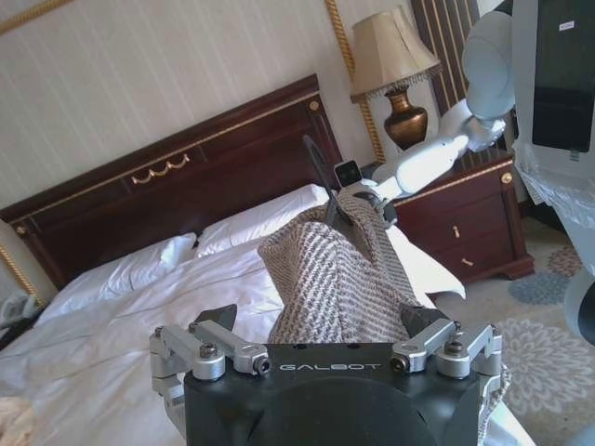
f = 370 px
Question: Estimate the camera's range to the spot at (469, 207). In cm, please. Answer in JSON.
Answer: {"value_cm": 160.1}

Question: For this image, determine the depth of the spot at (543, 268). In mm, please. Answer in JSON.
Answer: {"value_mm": 1692}

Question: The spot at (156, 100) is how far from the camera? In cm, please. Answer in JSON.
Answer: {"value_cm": 196.2}

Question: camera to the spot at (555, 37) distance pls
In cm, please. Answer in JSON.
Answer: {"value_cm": 33.4}

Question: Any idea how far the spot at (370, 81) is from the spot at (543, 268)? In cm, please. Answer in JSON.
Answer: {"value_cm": 117.8}

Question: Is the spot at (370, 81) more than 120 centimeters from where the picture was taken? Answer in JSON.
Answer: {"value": true}

